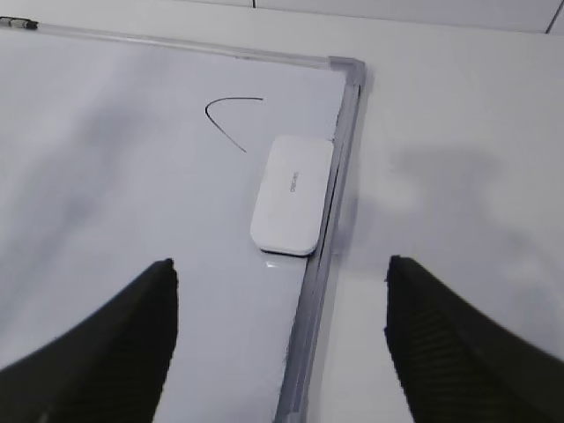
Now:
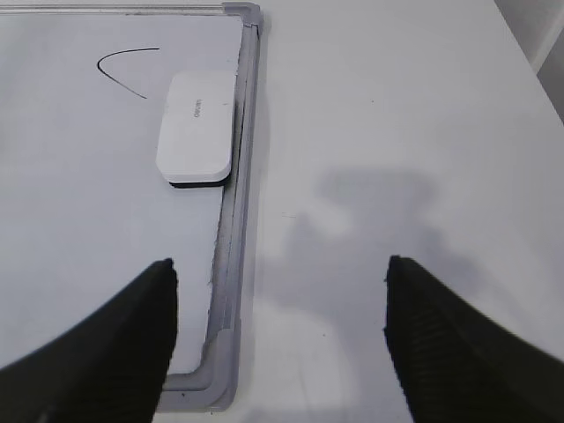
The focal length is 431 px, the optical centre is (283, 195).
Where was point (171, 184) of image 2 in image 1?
[261, 250]
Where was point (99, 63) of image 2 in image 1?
[207, 108]
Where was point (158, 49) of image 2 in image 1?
[262, 100]
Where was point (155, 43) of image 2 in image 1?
[260, 93]
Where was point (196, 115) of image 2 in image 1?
[291, 190]
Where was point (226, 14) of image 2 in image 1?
[330, 69]
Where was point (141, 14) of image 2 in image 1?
[250, 58]
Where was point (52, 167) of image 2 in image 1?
[157, 213]
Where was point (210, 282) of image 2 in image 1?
[284, 360]
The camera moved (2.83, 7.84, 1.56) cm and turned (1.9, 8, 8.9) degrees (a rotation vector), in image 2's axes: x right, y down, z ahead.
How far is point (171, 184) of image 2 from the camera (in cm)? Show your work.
In image 1: (261, 250)
Lens distortion: small
Without the rotation = (261, 250) rotated by (-1.9, -8, -8.9) degrees = (210, 273)
Parallax in y = 273 - 184 = 89 px
Pixels from centre = 273 - 195 = 78 px
Depth = (focal length * move down - pixels from centre * move ahead) / parallax = (431 * 7.84 - 78 * 1.56) / 89 = (3379.04 - 121.68) / 89 = 3257.36 / 89 = 36.6 cm
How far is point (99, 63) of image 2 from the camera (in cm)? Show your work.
In image 1: (207, 108)
Lens distortion: small
Without the rotation = (207, 108) rotated by (-1.9, -8, -8.9) degrees = (132, 138)
Parallax in y = 138 - 63 = 75 px
Pixels from centre = 138 - 195 = -57 px
Depth = (focal length * move down - pixels from centre * move ahead) / parallax = (431 * 7.84 - (-57) * 1.56) / 75 = (3379.04 - (-88.92)) / 75 = 3467.96 / 75 = 46.2 cm
